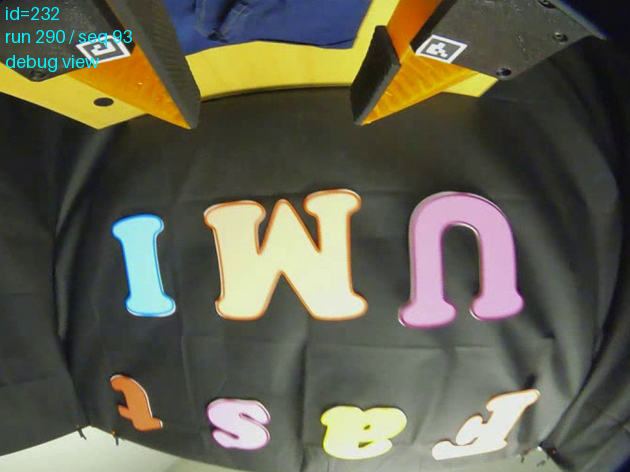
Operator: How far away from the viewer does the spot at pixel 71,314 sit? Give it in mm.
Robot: 680 millimeters
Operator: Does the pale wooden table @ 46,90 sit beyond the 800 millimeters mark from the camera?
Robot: Nope
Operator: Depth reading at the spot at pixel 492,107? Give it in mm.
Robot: 602 millimeters
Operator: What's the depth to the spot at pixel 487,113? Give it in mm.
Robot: 601 millimeters
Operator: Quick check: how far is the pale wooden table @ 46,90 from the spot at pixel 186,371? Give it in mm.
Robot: 874 millimeters
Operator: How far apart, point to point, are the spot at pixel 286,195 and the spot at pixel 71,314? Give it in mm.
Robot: 804 millimeters
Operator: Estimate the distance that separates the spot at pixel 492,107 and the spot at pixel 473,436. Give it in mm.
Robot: 1018 millimeters
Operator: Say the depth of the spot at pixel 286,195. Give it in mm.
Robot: 608 millimeters
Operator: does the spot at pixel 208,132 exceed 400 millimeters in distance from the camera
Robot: Yep
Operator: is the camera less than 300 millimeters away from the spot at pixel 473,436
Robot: Nope
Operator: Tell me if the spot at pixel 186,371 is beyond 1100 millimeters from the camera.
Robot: Nope
